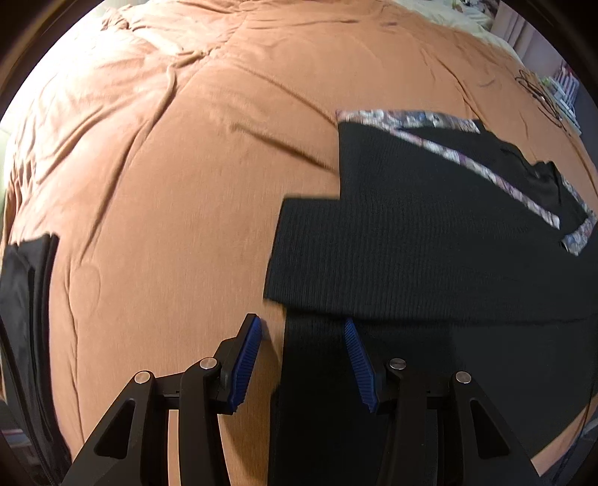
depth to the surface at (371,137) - 14 cm
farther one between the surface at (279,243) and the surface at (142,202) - The surface at (142,202)
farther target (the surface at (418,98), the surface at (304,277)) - The surface at (418,98)
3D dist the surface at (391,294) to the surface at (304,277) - 5 cm
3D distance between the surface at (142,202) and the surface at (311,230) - 14 cm
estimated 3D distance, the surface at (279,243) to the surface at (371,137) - 10 cm
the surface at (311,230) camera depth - 13 cm
